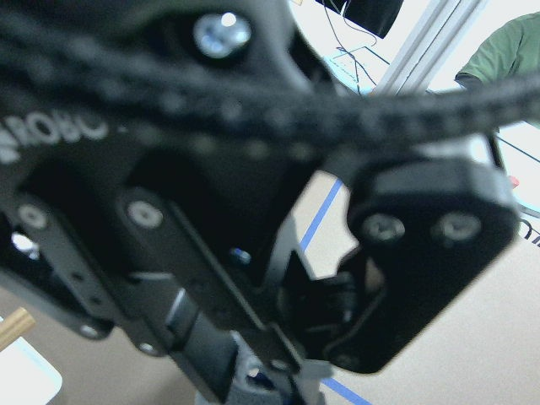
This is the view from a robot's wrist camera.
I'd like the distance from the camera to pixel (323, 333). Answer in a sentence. In this image, the depth of pixel (323, 333) is roughly 4.1 inches.
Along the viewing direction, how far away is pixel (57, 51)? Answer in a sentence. The distance between the lens and pixel (57, 51) is 2.5 inches.
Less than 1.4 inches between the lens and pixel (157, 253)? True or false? false
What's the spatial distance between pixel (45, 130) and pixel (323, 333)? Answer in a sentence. As the crow flies, pixel (45, 130) to pixel (323, 333) is 3.2 inches.
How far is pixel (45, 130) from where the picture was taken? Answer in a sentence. Along the camera's viewing axis, pixel (45, 130) is 2.9 inches out.
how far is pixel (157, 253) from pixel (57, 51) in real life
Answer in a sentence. Taking depth into account, pixel (57, 51) and pixel (157, 253) are 1.7 inches apart.
